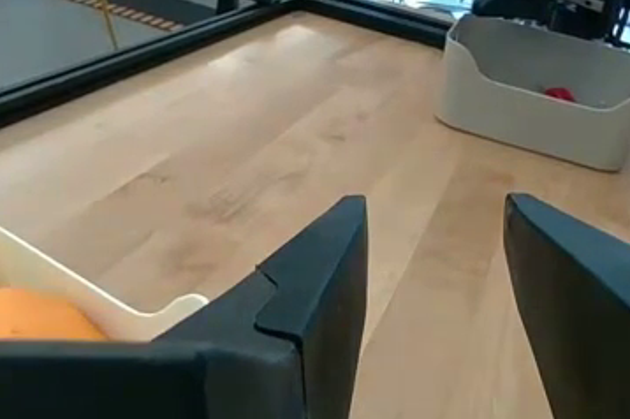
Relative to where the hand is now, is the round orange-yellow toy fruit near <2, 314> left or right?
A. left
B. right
A.
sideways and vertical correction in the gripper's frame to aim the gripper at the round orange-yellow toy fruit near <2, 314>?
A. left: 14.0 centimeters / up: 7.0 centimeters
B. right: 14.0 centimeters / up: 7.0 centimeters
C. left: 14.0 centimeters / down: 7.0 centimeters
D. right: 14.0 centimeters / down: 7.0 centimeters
C.
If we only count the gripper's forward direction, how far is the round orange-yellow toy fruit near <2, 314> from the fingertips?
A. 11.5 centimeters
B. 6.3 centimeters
B.
